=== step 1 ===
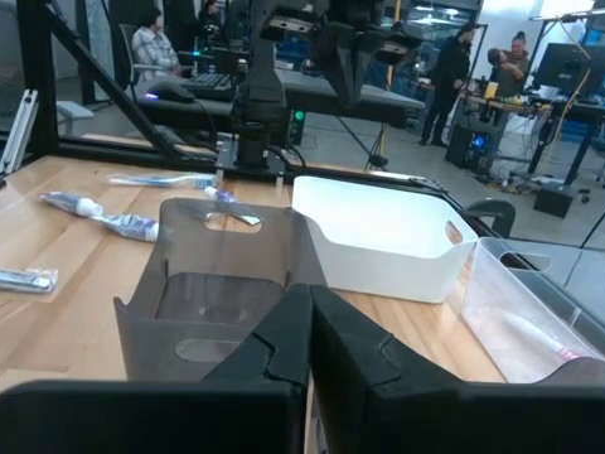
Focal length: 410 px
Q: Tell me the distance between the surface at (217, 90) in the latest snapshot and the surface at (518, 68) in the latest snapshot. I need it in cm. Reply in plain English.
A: It comes to 389.7 centimeters.
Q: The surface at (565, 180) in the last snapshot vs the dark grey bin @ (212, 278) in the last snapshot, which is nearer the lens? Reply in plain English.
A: The dark grey bin @ (212, 278) in the last snapshot, by the look of it.
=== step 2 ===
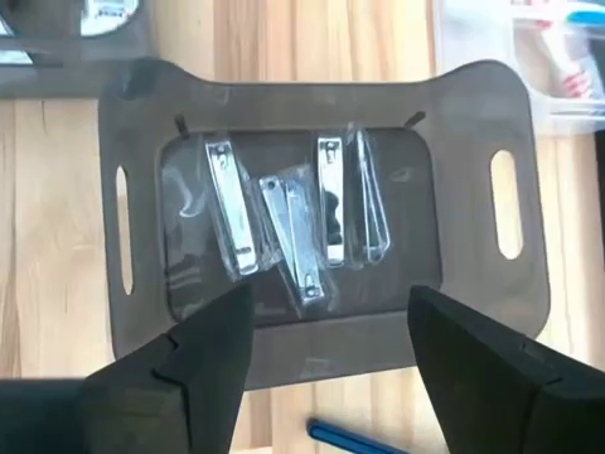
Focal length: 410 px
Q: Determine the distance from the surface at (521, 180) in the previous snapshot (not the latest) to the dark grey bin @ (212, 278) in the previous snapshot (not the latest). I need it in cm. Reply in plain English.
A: Close to 456.3 centimeters.
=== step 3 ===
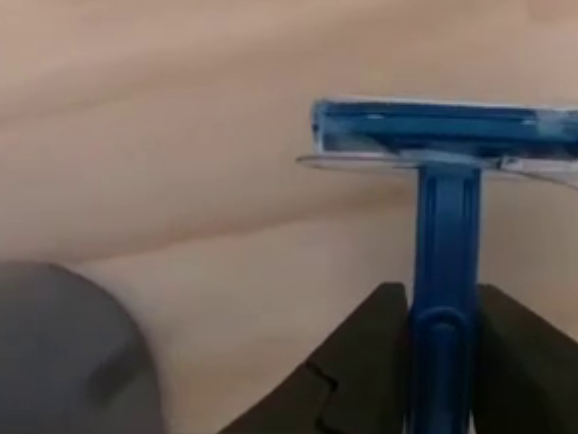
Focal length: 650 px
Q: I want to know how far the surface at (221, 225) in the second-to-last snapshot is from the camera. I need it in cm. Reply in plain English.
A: It's roughly 24.3 centimeters from the lens.
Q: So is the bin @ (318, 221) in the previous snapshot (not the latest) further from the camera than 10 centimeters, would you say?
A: yes
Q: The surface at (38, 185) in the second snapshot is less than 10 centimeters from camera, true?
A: no
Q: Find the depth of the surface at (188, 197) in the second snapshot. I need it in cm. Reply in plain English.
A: 24.0 centimeters or so.
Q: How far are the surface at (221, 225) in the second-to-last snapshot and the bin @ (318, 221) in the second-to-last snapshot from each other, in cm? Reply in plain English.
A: About 5.9 centimeters apart.
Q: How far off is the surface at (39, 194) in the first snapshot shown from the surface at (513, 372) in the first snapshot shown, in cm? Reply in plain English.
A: Close to 59.5 centimeters.
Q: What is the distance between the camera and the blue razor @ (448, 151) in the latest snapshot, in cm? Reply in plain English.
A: About 8.8 centimeters.
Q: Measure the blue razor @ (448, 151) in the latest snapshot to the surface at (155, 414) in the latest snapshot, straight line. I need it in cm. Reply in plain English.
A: It comes to 8.2 centimeters.
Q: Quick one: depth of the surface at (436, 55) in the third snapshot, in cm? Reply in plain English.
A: It's 11.2 centimeters away.
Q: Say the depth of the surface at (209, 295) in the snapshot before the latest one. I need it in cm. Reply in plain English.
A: 24.1 centimeters from the camera.
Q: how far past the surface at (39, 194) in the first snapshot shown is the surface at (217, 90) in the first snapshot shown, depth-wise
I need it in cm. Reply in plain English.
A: Roughly 55.5 centimeters.
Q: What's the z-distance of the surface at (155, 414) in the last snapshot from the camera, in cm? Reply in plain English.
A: That's 13.5 centimeters.
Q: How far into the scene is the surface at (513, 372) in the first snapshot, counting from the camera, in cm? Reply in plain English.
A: That's 36.7 centimeters.
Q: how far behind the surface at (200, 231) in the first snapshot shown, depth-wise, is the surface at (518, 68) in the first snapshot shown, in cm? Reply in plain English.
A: 361.9 centimeters more distance.
